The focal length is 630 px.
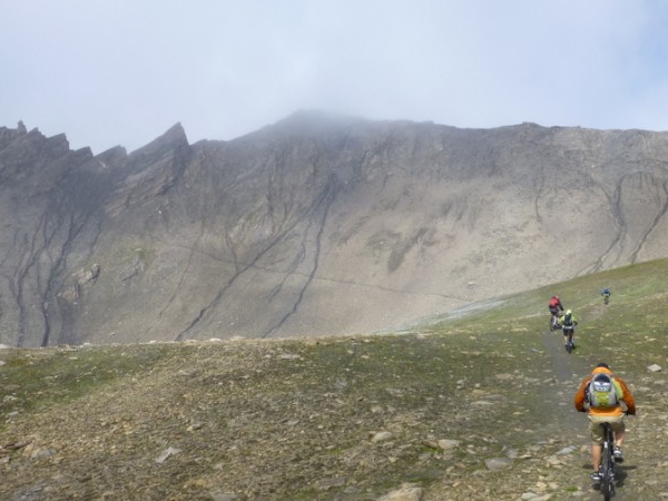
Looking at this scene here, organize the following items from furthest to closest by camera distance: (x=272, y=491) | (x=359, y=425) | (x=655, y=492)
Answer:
1. (x=359, y=425)
2. (x=272, y=491)
3. (x=655, y=492)

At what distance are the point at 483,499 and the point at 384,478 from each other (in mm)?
2359

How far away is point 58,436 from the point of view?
1711 centimetres

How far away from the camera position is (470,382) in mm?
21111

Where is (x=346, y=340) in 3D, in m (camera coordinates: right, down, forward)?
(0.53, 3.69, 25.85)

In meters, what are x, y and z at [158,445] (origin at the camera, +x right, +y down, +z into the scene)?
(-4.42, 4.93, 16.02)

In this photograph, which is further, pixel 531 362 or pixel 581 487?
pixel 531 362

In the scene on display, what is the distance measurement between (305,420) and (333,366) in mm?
5077

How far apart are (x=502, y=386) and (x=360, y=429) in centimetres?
660

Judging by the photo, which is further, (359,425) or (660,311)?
(660,311)

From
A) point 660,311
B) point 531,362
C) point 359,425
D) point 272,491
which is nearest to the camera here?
point 272,491

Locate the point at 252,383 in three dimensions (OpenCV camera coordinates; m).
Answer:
(-2.61, 4.26, 20.21)

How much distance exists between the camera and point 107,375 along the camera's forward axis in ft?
73.5

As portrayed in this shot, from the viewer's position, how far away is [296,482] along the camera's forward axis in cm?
1326

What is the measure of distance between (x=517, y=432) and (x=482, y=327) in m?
21.8

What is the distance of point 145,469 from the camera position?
14699 mm

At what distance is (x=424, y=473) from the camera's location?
43.1ft

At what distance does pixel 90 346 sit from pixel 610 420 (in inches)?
856

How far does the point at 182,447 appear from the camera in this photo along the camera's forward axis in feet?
51.9

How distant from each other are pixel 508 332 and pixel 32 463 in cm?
2385

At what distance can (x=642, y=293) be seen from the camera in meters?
53.7

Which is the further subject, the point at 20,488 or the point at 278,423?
the point at 278,423

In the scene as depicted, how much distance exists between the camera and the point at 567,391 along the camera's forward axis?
20.0m
